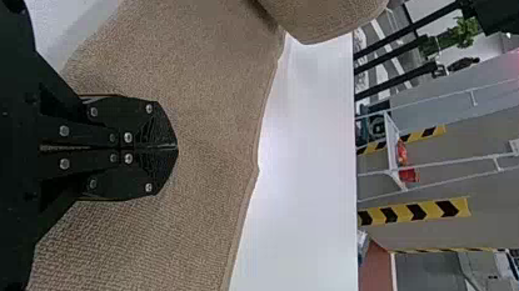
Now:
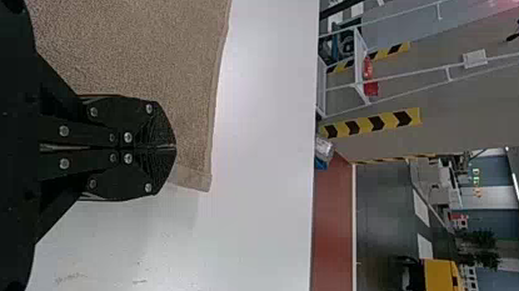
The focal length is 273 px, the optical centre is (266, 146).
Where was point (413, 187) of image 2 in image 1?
[465, 278]
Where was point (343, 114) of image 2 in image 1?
[377, 199]
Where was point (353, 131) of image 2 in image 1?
[390, 219]
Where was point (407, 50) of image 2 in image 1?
[442, 133]
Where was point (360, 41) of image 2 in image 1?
[391, 125]
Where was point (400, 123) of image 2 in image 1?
[445, 213]
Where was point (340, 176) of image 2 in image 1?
[378, 269]
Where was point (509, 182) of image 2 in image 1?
out of view
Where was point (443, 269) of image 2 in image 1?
out of view
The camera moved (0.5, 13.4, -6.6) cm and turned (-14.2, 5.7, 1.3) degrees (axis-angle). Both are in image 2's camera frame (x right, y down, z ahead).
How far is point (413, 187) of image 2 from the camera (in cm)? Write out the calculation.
In image 1: (465, 278)
Lens distortion: small
Corrected for the turn = (465, 278) rotated by (14.2, -5.7, -1.3) degrees = (415, 193)
Disparity in y = 193 - 187 = 6 px, too small to triangulate
Depth by eye ≈ 600.4 cm
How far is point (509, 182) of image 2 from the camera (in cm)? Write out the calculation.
In image 1: out of view, so can't triangulate
Depth by eye ≈ 1010.6 cm
